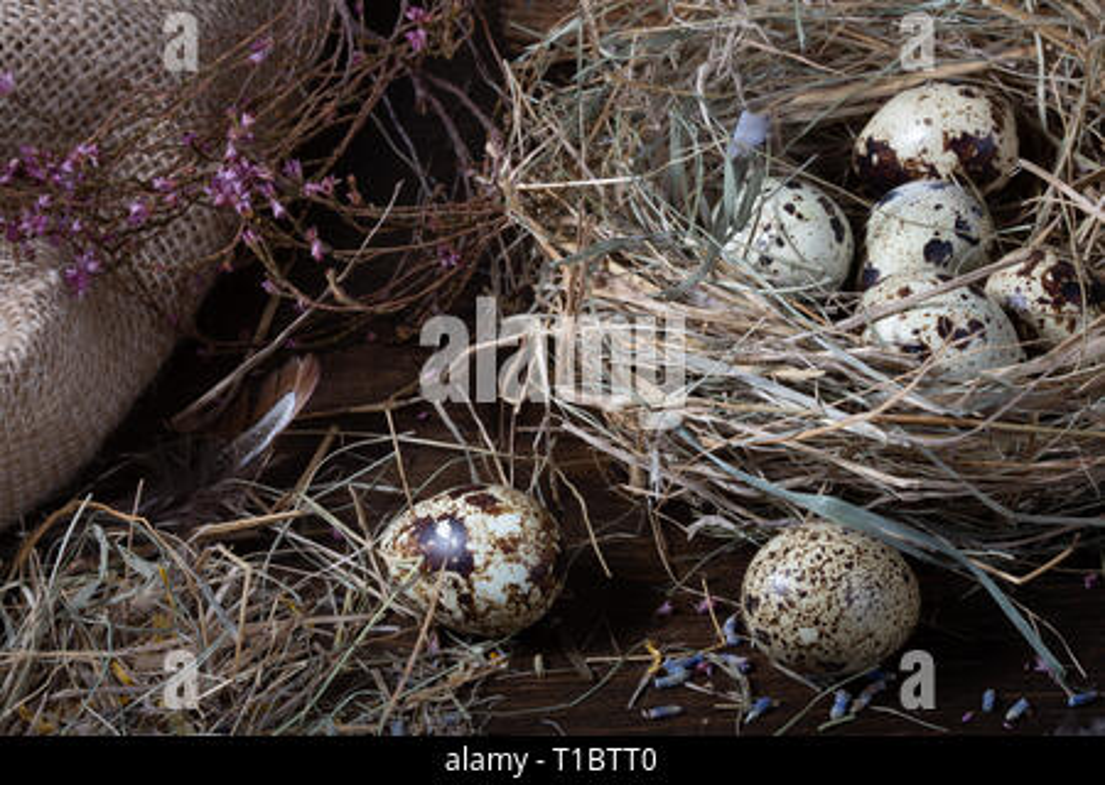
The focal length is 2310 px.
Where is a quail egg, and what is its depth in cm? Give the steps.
Location: (477, 558)
Edges: (379, 540), (561, 577)
Apparent size = sqrt((561 - 379)^2 + (577 - 540)^2) = 186 px
Actual size: about 3.2 cm
Distance from the camera = focal length * actual size / apparent size = 2310 * 3.2 / 186 = 39.7 cm
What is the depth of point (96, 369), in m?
0.45
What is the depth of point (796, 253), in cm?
43.5
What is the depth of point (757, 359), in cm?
41.0
